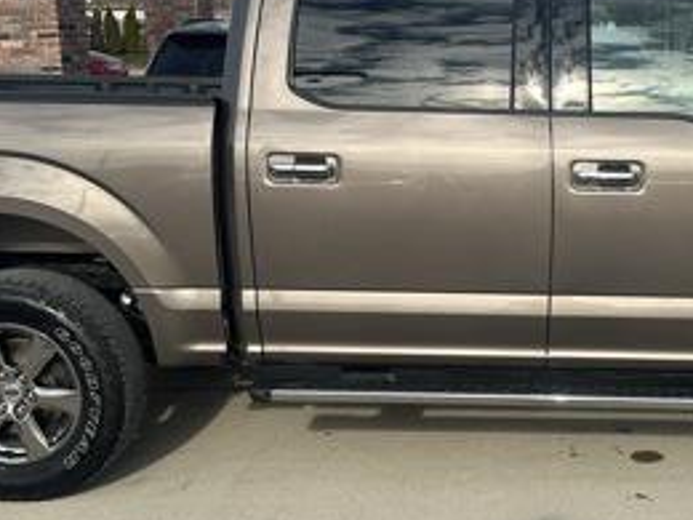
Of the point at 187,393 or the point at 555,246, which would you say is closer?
the point at 555,246

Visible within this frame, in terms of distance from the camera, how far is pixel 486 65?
13.4 feet

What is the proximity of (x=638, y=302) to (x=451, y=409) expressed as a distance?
95 cm

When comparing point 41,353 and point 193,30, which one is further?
point 193,30

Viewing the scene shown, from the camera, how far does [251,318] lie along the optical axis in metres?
4.29

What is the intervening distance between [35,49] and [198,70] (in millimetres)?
3617

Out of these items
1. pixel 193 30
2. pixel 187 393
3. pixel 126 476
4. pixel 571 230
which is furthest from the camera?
pixel 193 30

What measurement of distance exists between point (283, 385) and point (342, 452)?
0.57 m

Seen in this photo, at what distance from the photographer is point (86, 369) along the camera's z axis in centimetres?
430

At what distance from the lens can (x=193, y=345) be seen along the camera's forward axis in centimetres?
434

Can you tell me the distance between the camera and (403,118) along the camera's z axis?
4.05 metres

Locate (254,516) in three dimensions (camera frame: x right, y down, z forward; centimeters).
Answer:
(-32, 91, 420)

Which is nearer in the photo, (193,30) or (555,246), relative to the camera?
(555,246)

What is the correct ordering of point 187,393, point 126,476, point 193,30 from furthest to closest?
point 193,30, point 187,393, point 126,476

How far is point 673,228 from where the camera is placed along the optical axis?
153 inches

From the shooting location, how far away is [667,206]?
3.87m

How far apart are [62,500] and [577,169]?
7.42ft

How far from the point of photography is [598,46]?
4.02m

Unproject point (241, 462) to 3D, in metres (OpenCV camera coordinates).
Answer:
(-0.41, 0.81, 4.71)

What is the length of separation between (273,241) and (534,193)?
947 mm

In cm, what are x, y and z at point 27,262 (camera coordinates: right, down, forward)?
(-121, 1, 470)

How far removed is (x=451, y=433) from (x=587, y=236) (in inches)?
49.6

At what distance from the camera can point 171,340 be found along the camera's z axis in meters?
4.34
